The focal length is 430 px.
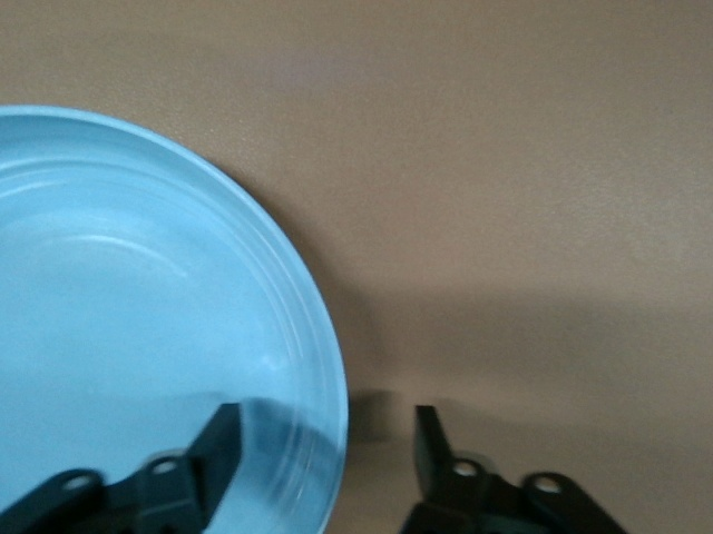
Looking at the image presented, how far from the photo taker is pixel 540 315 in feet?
0.52

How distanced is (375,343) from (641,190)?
0.11m

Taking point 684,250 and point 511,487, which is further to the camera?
point 684,250

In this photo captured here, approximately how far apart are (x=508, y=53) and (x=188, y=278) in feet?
0.46

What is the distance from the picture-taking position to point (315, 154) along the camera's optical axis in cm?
15.6

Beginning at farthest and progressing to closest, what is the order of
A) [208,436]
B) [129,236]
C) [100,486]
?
1. [129,236]
2. [208,436]
3. [100,486]

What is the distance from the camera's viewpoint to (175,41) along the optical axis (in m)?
0.15

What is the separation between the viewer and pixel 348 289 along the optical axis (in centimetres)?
15.9

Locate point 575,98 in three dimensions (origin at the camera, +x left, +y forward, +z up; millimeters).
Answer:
(-78, 155, 62)

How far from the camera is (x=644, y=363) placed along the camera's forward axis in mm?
161

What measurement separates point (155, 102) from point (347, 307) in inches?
4.00

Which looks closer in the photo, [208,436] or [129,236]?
[208,436]

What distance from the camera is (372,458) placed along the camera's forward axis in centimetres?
16.3

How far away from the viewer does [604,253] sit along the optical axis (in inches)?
6.23

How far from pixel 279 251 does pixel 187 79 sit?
7.2cm

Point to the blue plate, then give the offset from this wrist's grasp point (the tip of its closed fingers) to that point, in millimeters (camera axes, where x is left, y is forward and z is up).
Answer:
[135, 323], offset (70, -9, 40)

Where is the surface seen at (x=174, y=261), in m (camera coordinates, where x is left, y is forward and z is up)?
(0.066, 0.153, 0.002)

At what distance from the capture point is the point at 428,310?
16.0 centimetres
